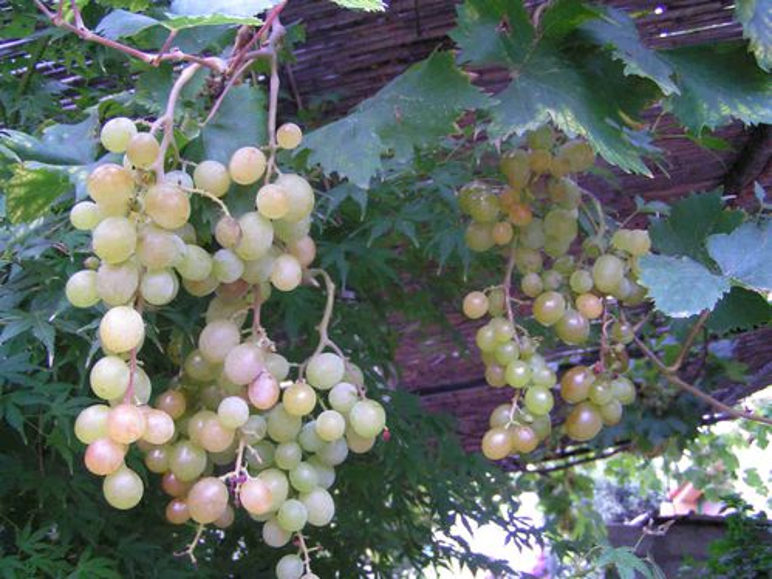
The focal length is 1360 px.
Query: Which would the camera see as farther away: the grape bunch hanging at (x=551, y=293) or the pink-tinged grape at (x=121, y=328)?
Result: the grape bunch hanging
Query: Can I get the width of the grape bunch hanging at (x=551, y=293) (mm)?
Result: 102 mm
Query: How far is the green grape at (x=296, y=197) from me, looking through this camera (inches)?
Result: 24.2 in
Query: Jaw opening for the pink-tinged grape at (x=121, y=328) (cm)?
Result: 2.0 cm
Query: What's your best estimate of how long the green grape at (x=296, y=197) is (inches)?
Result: 1.1 in
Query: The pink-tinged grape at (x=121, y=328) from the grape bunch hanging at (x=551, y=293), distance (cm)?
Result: 28.3 cm
